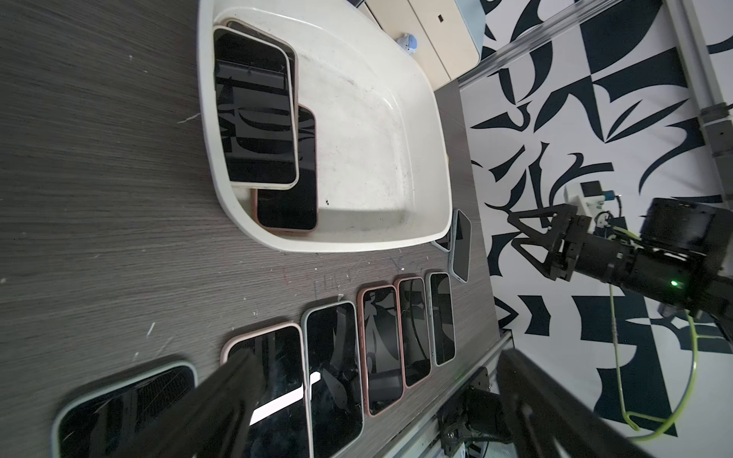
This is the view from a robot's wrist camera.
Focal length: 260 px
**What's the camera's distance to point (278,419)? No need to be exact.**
0.25 meters

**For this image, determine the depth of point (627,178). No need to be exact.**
0.56 meters

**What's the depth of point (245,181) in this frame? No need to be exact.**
0.24 meters

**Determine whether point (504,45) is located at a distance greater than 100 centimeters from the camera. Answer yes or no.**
no

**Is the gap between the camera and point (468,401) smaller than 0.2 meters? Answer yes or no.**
no

